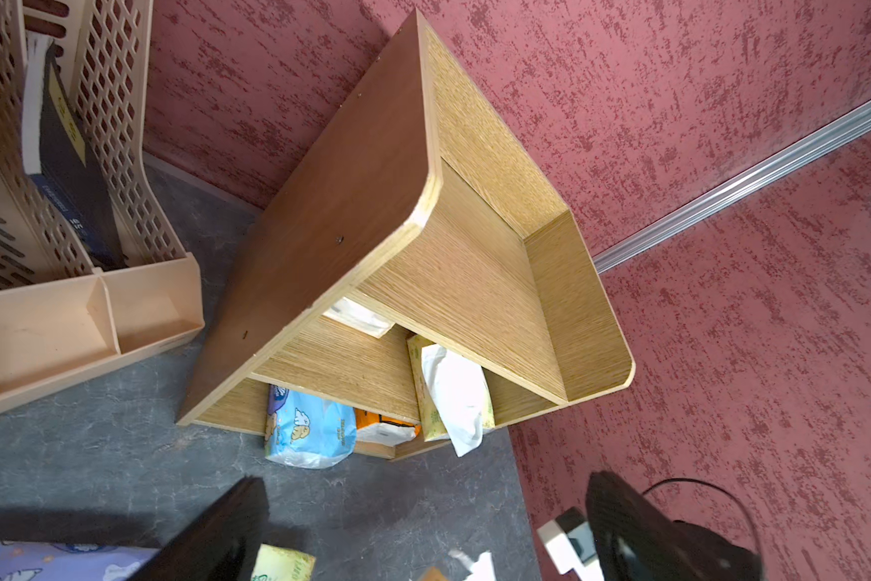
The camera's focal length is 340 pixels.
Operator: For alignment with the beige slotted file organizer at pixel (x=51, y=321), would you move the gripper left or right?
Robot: left
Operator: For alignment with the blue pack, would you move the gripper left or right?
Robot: left
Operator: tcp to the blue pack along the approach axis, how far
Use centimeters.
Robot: 24.9
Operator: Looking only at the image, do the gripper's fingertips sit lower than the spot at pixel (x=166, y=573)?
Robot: no
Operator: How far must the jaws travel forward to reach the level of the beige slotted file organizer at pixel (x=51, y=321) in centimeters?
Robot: 21.2
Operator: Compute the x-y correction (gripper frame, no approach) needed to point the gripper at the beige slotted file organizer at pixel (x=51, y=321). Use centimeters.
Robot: left by 35.4, then down by 7.2
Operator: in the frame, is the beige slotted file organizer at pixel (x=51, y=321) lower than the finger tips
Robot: no
